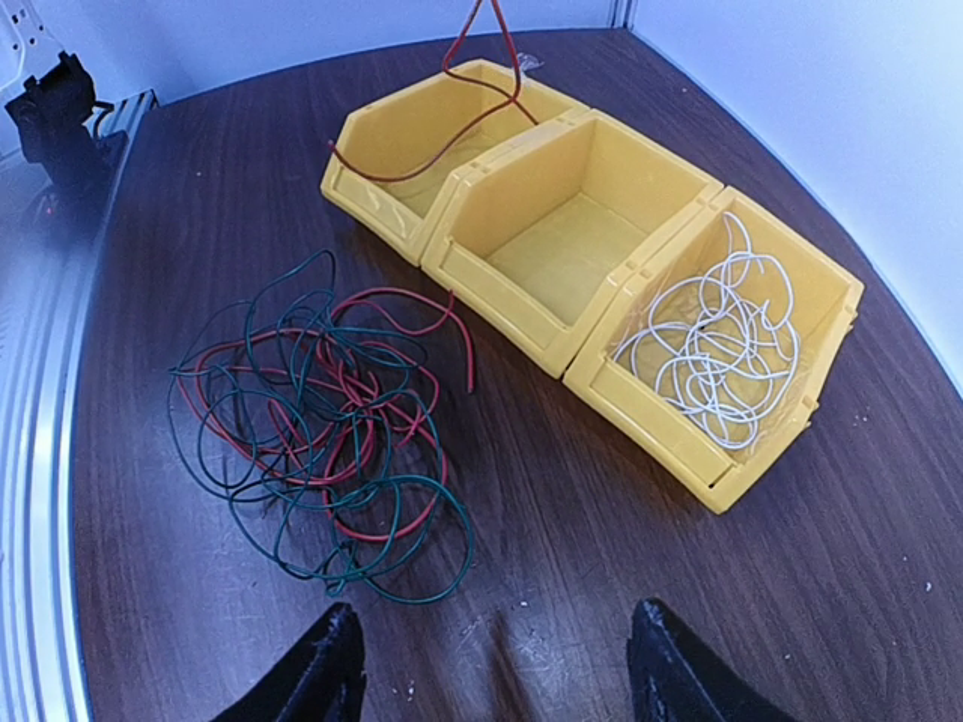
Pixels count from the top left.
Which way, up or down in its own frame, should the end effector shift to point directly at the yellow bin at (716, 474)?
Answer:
It's down.
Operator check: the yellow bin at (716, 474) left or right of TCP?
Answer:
It's right for the yellow bin at (716, 474).
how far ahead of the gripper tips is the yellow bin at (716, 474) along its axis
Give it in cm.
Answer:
14.2cm in the pointing direction.
